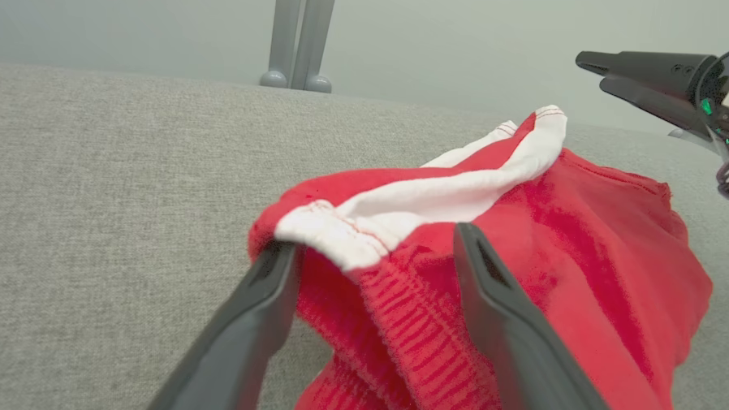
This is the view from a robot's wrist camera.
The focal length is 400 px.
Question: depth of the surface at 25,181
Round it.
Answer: 16 centimeters

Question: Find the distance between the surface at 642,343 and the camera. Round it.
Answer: 14 centimeters

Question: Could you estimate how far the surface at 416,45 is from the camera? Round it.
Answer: 62 centimeters

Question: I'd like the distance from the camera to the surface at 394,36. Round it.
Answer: 60 centimeters

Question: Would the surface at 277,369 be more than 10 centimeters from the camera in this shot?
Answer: yes

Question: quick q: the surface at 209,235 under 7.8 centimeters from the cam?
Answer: no

